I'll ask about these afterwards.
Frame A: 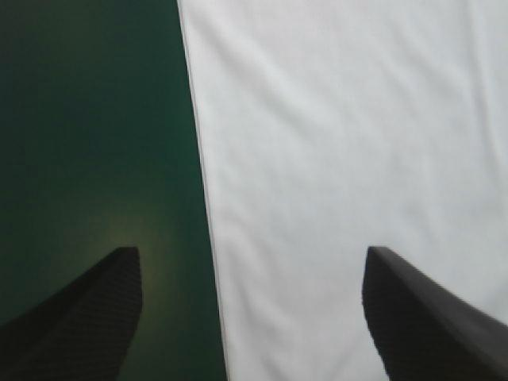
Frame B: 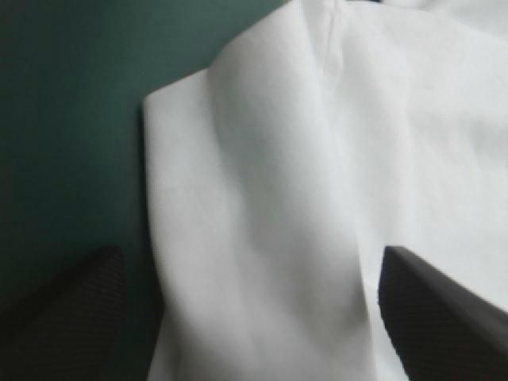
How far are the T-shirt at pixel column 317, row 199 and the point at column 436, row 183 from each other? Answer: around 80 mm
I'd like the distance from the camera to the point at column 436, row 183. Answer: around 168 mm
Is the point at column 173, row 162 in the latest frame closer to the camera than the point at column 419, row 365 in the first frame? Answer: no
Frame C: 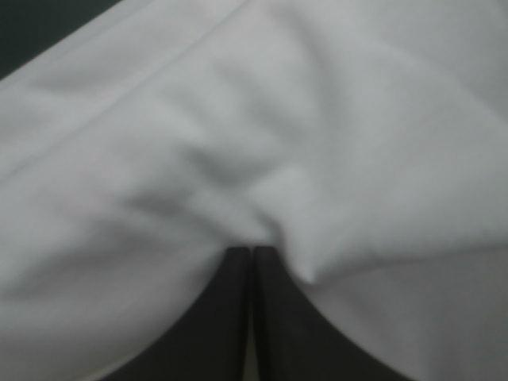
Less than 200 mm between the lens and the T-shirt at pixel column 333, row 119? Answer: yes
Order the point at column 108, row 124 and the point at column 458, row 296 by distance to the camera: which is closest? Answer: the point at column 108, row 124
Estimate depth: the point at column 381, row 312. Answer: around 123 mm
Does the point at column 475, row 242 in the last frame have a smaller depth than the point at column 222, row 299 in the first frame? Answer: yes
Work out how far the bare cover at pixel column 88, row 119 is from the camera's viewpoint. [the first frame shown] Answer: around 242 mm
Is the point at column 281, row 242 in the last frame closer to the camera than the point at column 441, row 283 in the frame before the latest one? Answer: no
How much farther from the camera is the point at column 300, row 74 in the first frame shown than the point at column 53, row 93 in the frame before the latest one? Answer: 125 mm
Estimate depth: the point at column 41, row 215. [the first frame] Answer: around 237 mm
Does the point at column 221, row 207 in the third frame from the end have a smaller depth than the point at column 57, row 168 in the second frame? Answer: no
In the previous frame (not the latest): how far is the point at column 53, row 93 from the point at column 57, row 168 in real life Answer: around 23 mm
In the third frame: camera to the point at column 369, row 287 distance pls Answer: around 121 mm
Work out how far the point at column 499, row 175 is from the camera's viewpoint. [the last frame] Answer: around 116 mm
